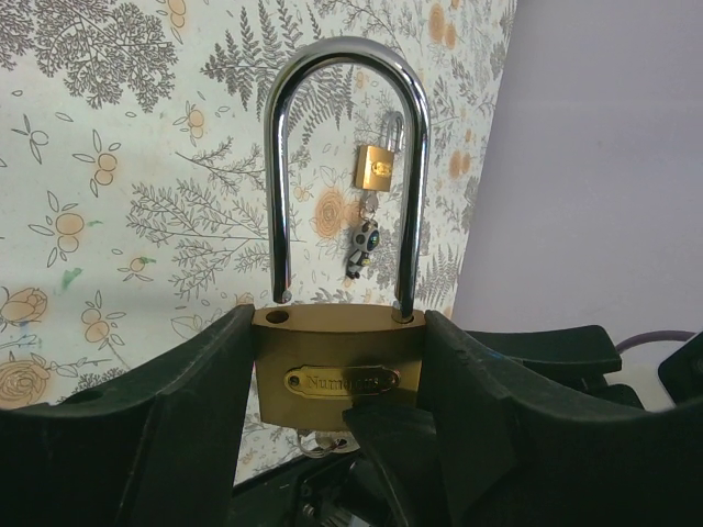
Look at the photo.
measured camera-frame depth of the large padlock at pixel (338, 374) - 5.5in
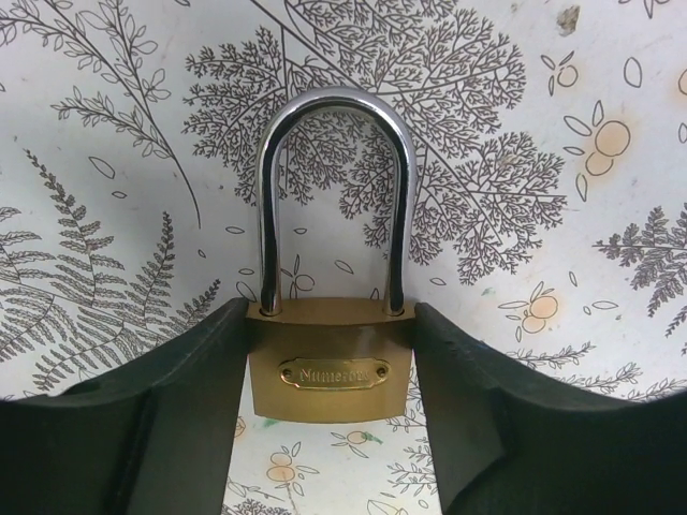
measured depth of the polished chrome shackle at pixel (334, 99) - 4.6in
